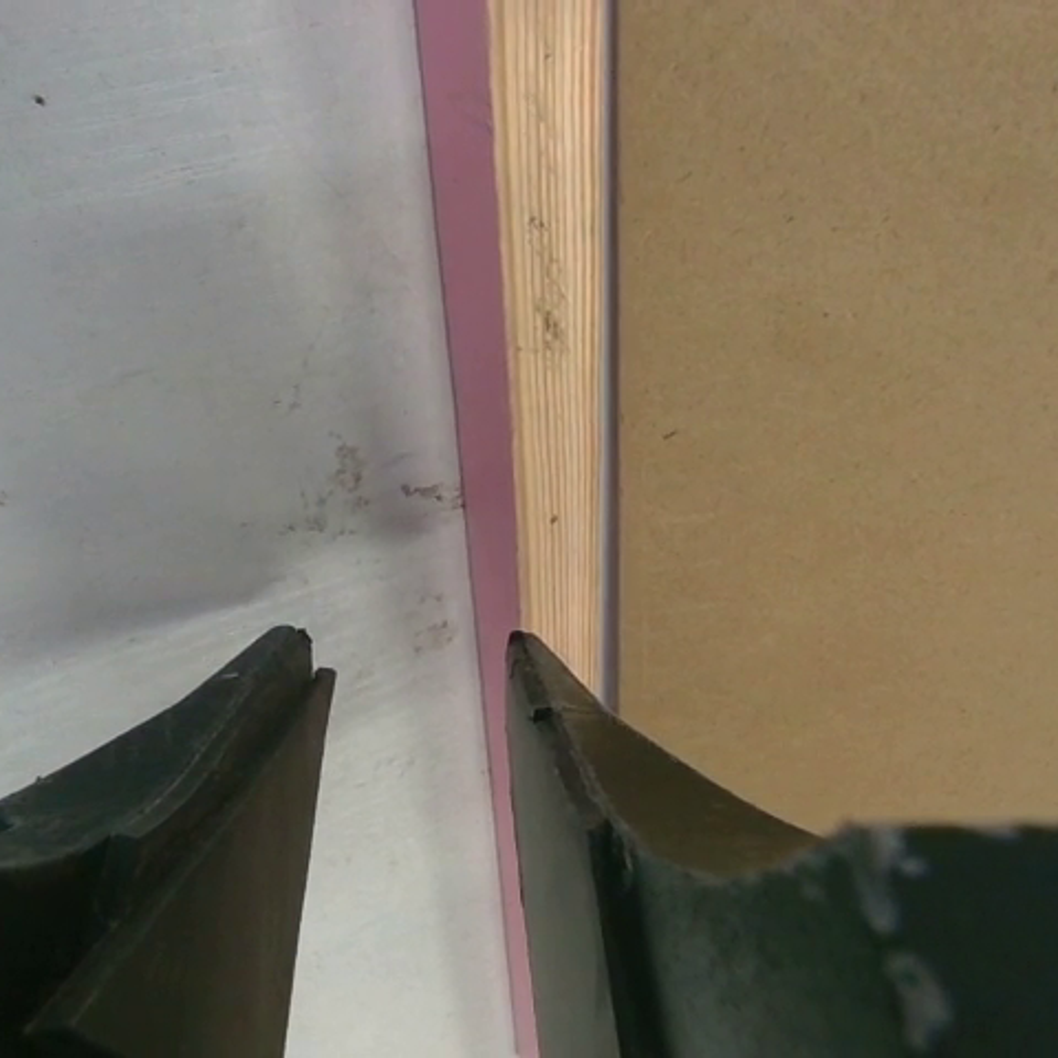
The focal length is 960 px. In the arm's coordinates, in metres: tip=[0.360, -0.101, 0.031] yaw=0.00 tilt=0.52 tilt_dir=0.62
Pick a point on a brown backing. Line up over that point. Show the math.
Brown backing: pixel (999, 232)
Spot straight below the gripper: (358, 575)
Gap right in the image ≈ 0.140 m
Gap up in the image ≈ 0.042 m
Image right, in the arm's axes = (cos(yaw), sin(yaw)) = (cos(0.00), sin(0.00)) = (1.000, 0.000)
Image up, in the arm's axes = (-sin(yaw), cos(yaw)) = (0.000, 1.000)
Move = gap right × image right + gap up × image up = 0.140 × (1.000, 0.000) + 0.042 × (0.000, 1.000) = (0.140, 0.042) m
Goal = tip + move = (0.360, -0.101) + (0.140, 0.042) = (0.500, -0.059) m
Distance to move = √(0.140² + 0.042²) = 0.146 m
Lined up before the move (within 0.02 m)? 0.146 ≥ 0.02, so no
